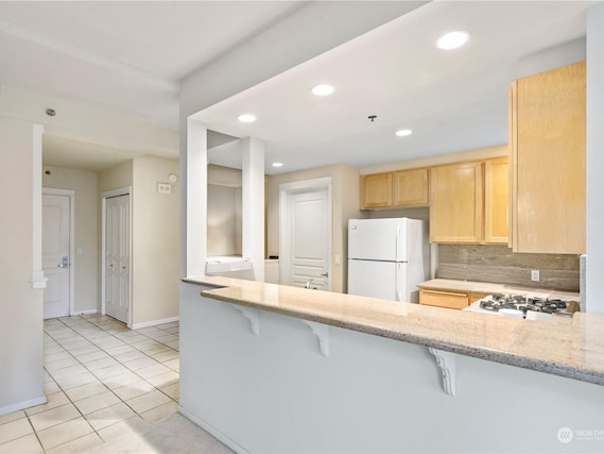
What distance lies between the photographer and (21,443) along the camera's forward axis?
2.13 m

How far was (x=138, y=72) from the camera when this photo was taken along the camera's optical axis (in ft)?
7.40

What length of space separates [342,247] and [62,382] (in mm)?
3345

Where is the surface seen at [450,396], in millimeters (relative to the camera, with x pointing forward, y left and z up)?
(1218, -545, -621)

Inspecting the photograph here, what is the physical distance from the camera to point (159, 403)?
2643 mm

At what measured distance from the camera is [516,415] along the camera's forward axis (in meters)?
1.08

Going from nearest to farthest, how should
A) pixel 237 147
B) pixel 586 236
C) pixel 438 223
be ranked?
pixel 586 236 < pixel 237 147 < pixel 438 223

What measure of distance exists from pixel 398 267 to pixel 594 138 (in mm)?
2720

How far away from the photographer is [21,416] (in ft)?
8.01

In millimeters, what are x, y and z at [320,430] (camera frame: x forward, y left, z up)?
(1620, -87, -999)

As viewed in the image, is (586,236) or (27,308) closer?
(586,236)

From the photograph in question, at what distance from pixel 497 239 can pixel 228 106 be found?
312 centimetres

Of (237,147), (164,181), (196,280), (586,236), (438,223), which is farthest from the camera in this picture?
(164,181)

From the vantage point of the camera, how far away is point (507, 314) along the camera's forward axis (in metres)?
2.18

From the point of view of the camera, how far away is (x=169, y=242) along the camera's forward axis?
16.2 ft

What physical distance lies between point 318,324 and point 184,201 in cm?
148

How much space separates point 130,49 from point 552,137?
7.60ft

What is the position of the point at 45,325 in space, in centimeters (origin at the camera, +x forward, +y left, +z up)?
(471, 374, -144)

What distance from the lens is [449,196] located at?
3.96 m

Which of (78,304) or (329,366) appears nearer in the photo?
(329,366)

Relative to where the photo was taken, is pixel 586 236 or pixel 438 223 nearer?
pixel 586 236

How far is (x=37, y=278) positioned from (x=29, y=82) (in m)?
1.50

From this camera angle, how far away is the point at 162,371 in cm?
325
